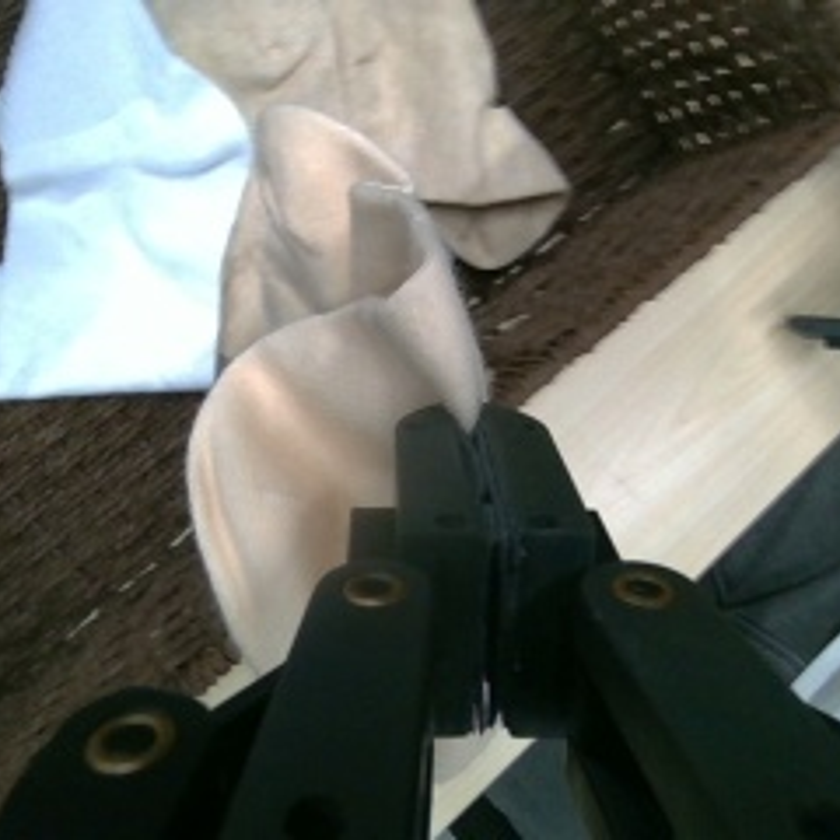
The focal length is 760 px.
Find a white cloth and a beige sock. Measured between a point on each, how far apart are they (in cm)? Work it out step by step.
White cloth: pixel (117, 131), depth ≈ 27.1 cm
Beige sock: pixel (379, 61), depth ≈ 29.5 cm
Offset in the image plane ≈ 10.1 cm
Depth offset = 29.5 - 27.1 = 2.4 cm
Distance = sqrt(offset in the image plane^2 + depth offset^2) = sqrt(10.1^2 + 2.4^2) = 10.4 cm
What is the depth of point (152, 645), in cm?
24.4
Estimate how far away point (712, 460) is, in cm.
38.1
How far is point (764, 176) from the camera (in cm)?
24.7
